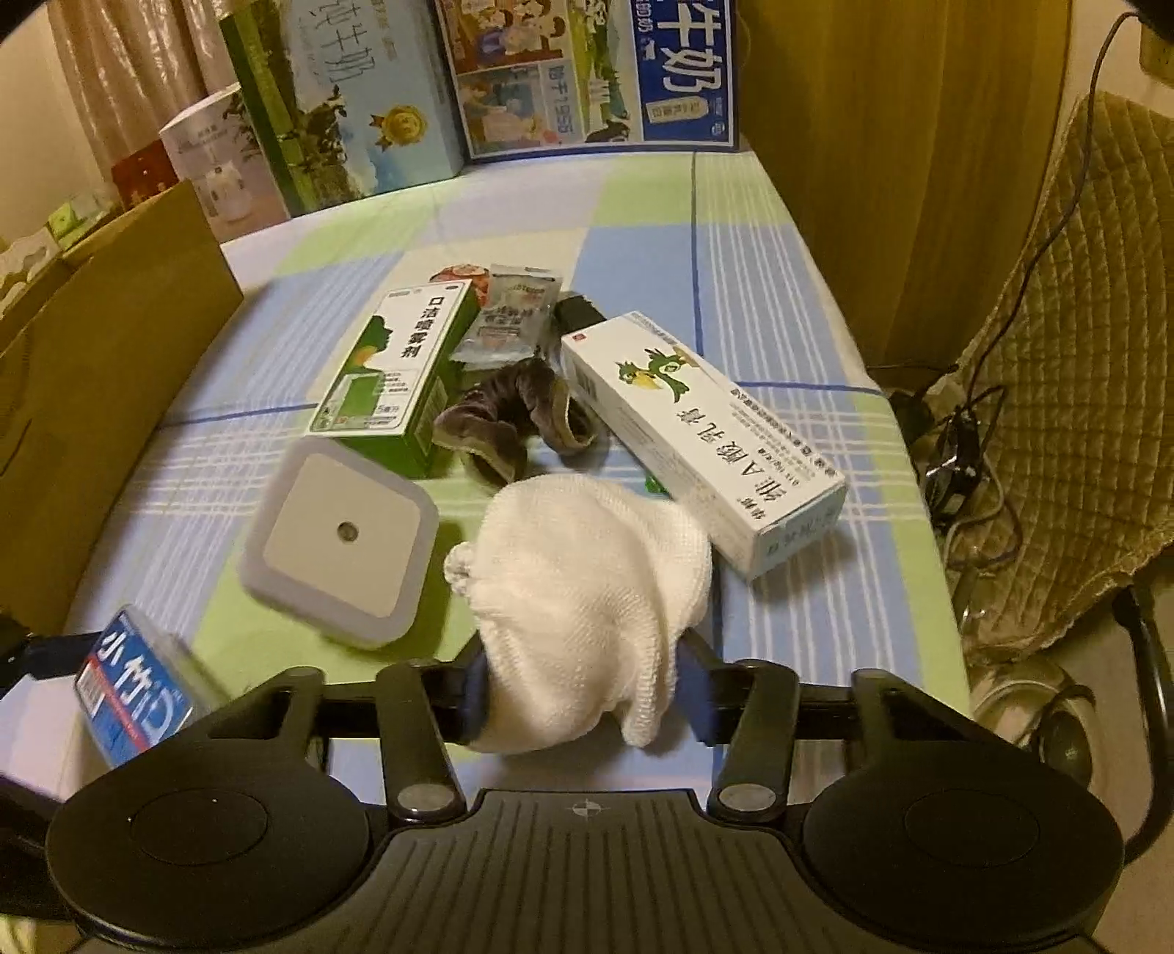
Input: Pulling the white square plug-in night light toward the side edge of the photo it's closest to: left or right? Answer in JSON.
Output: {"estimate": "left"}
Input: Which edge of the photo, left or right, is the green spray box at (396, 366) farther from? Answer in JSON.
Output: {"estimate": "right"}
Input: Which edge of the photo, right or left, is the white square plug-in night light farther from? Answer in JSON.
Output: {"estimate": "right"}
